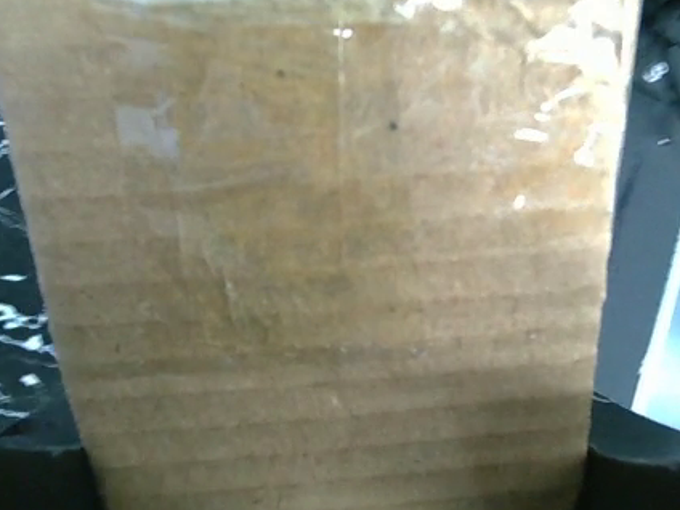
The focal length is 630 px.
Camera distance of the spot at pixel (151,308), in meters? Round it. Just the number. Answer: 0.06
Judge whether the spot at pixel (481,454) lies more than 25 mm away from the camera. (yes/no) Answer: yes
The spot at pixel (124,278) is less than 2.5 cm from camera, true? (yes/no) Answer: no
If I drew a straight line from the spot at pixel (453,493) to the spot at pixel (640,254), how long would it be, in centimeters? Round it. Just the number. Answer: 47
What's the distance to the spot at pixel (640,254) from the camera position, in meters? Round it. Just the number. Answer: 0.47
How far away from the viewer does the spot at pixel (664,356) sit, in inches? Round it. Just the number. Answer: 19
